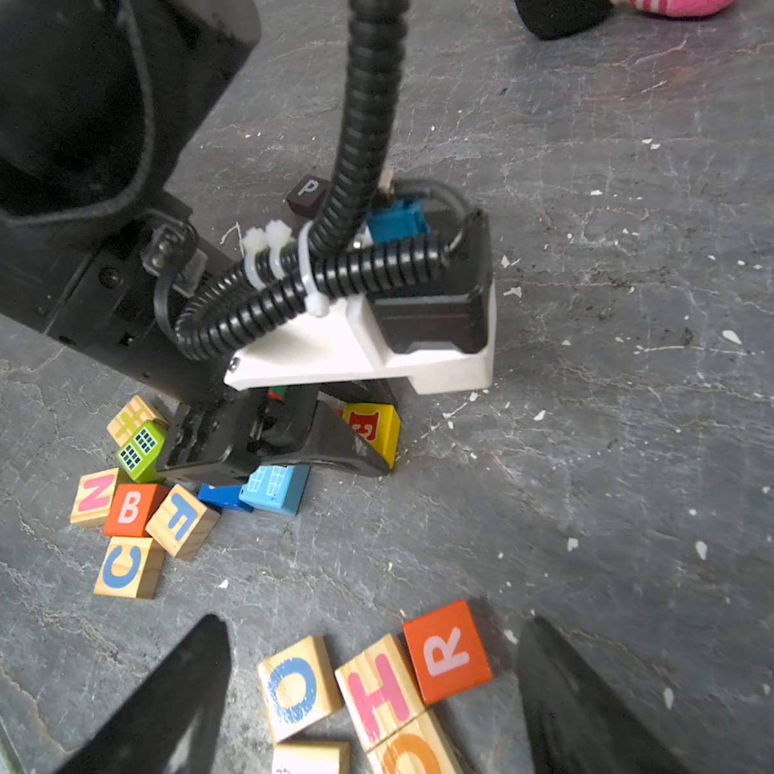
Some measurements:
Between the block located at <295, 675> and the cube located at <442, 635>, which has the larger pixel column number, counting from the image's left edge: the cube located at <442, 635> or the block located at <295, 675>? The cube.
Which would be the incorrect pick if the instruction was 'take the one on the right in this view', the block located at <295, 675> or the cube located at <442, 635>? The block.
